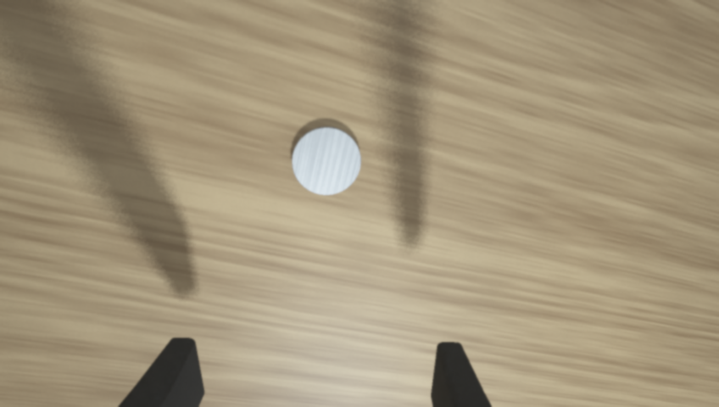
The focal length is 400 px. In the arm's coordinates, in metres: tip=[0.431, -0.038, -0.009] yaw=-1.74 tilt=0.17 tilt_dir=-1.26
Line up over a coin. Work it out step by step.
Coin: at (326, 160)
Going straight down, the gripper lands at: (313, 316)
Gap right in the picture ≈ 0.005 m
Gap up in the picture ≈ 0.054 m
Picture right, in the arm's axes = (cos(yaw), sin(yaw)) = (cos(-1.74), sin(-1.74)) = (-0.168, -0.986)
Picture up, in the arm's axes = (-sin(yaw), cos(yaw)) = (0.986, -0.168)
Move = gap right × picture right + gap up × picture up = 0.005 × (-0.168, -0.986) + 0.054 × (0.986, -0.168) = (0.052, -0.014) m
Target = tip + move = (0.431, -0.038) + (0.052, -0.014) = (0.483, -0.052) m
Length of the move = √(0.052² + (-0.014)²) = 0.054 m
Already lined up (within 0.02 m)? 0.054 ≥ 0.02, so no
